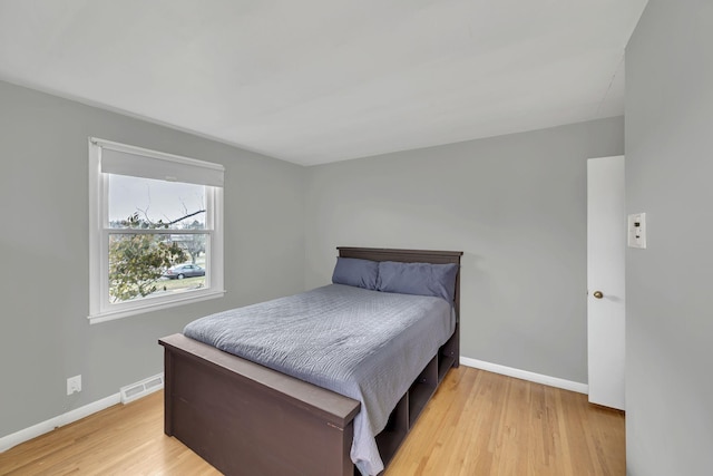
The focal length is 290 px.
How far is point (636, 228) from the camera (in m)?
1.28
